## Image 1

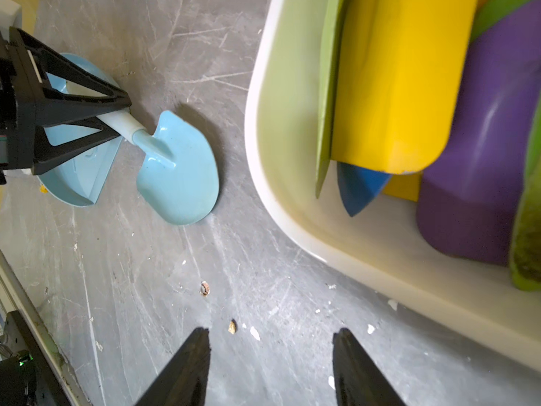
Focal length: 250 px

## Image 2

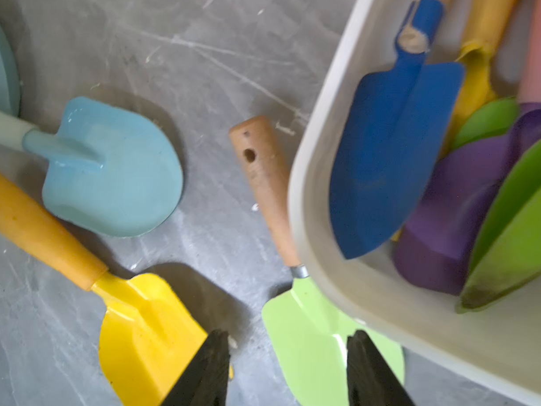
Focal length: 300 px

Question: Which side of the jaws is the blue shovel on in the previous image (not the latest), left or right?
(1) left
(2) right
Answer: 1

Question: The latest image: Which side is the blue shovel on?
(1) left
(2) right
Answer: 2

